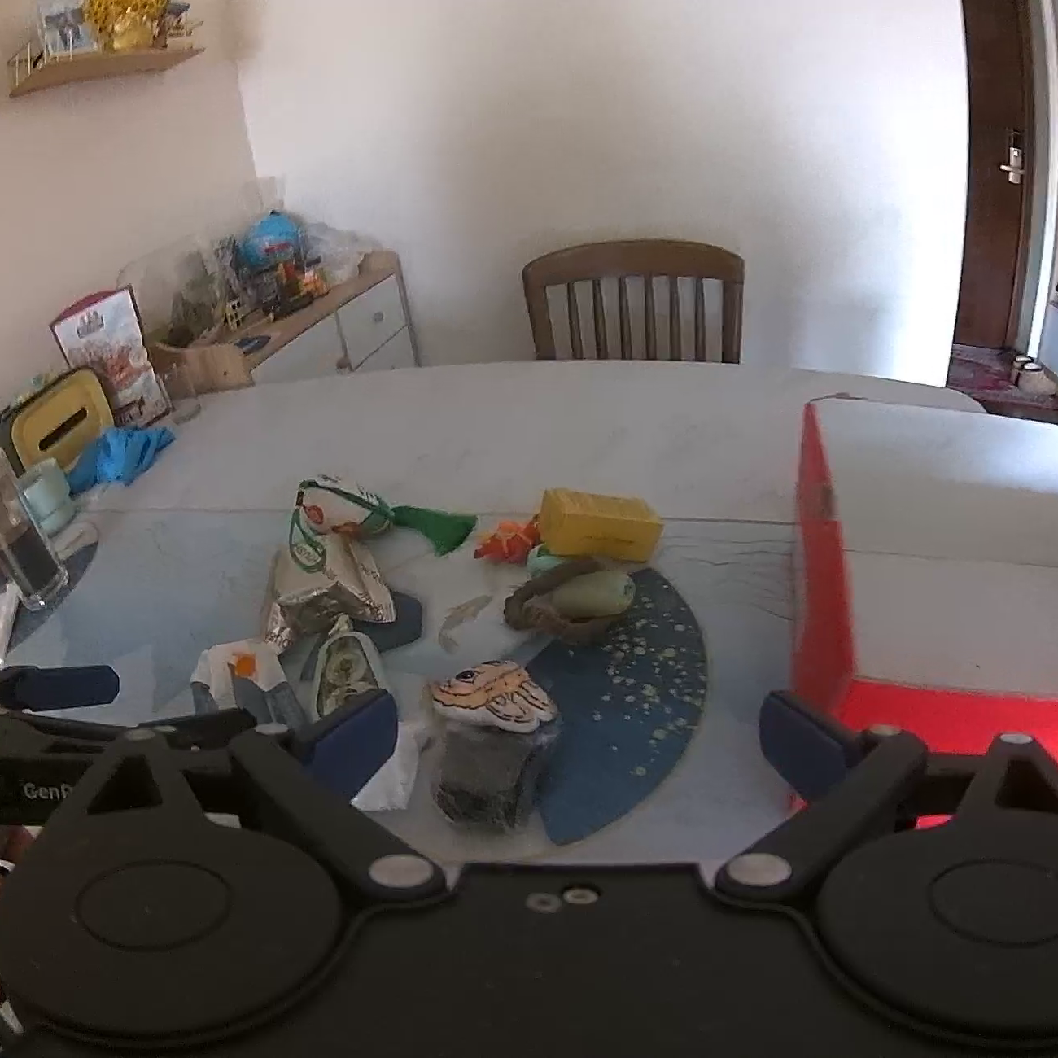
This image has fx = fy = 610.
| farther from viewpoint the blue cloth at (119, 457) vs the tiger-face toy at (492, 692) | The blue cloth |
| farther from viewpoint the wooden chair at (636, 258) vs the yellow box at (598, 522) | The wooden chair |
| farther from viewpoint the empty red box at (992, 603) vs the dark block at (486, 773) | The empty red box |
